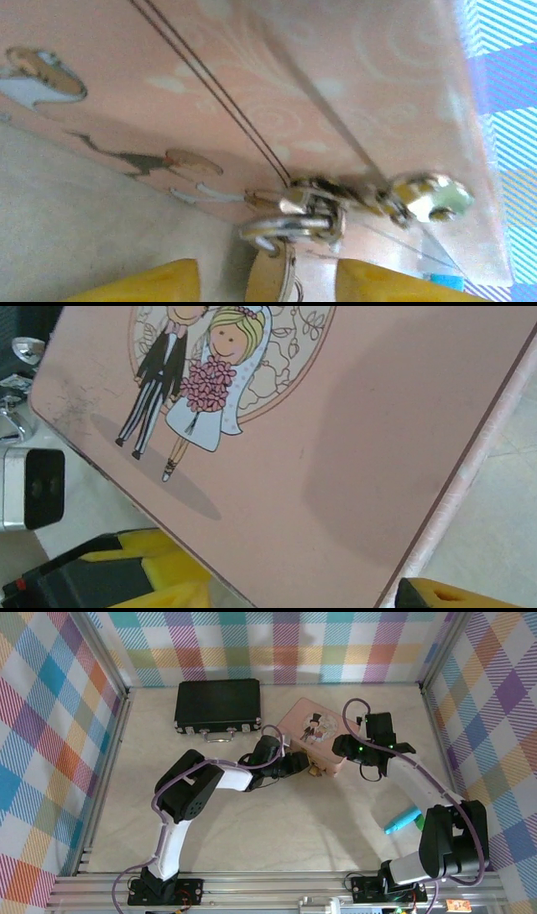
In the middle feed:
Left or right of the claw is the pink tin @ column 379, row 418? Confirmed: right.
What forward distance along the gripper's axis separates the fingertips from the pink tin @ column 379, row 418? About 5.5cm.
